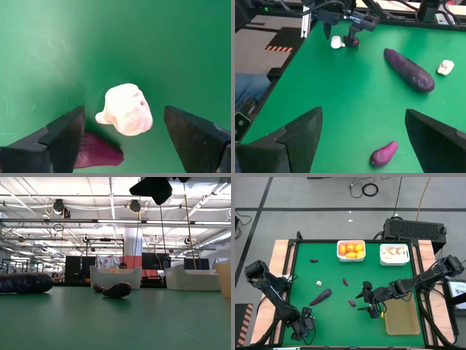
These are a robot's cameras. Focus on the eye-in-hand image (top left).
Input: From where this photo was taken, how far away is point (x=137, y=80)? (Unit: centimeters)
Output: 12.4 cm
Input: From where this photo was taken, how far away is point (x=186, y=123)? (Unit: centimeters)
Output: 8.0 cm
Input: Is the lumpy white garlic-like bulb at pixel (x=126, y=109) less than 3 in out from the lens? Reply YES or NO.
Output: NO
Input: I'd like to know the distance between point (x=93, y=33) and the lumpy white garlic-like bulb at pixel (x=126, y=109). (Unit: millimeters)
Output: 58 mm
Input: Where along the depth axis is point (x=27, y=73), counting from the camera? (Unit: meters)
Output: 0.108 m
